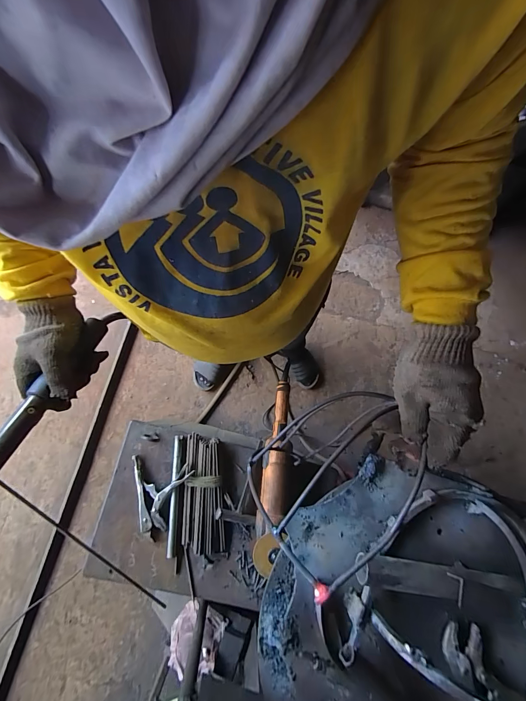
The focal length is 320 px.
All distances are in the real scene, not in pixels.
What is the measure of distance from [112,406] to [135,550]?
658 mm

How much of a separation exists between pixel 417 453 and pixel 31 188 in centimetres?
35.5

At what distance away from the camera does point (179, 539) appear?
26.36 inches

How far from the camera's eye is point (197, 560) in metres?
0.670

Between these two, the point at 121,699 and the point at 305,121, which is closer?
the point at 305,121

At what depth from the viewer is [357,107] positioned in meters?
0.158

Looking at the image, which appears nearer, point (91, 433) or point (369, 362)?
point (91, 433)

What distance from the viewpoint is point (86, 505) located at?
1.135 metres

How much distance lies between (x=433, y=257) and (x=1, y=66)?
12.76 inches

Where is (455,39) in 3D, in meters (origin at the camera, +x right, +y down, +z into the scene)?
(0.090, -0.146, 0.148)

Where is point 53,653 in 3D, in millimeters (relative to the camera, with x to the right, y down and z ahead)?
(-689, 993, 1035)

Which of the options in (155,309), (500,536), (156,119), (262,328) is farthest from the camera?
(500,536)

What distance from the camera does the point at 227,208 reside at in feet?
0.728

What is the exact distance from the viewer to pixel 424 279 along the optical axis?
1.008 ft

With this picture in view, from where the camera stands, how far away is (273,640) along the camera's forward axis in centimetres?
39.1

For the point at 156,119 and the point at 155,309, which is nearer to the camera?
the point at 156,119

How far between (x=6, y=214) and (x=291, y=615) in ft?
1.608

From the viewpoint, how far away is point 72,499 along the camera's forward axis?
111.5 centimetres

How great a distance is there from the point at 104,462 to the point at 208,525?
2.276 ft

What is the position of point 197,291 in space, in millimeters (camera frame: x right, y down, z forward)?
(-56, -50, 267)

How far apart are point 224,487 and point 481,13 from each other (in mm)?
736

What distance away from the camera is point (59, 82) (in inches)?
5.40

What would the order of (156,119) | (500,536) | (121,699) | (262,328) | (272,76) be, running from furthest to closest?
(121,699), (500,536), (262,328), (156,119), (272,76)
